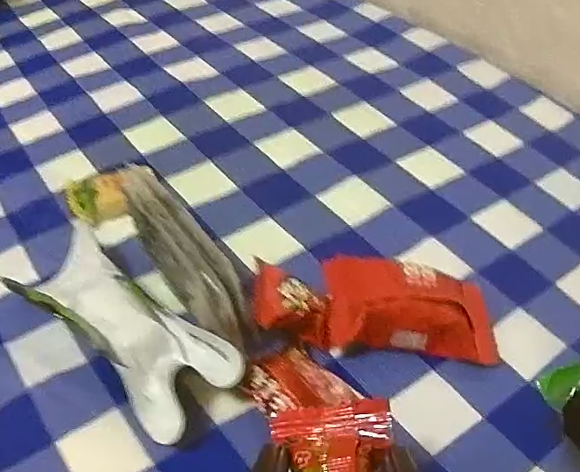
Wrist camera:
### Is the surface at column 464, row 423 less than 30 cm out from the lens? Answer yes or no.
yes

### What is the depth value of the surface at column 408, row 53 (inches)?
The surface at column 408, row 53 sits about 17.7 in away.

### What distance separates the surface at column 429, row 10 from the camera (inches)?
Close to 18.8 in.

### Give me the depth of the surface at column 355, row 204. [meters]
It's about 0.325 m away.

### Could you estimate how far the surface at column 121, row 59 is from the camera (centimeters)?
Its depth is about 43.7 cm.

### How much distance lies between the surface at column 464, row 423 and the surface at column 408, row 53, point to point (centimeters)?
It comes to 29.6 cm.

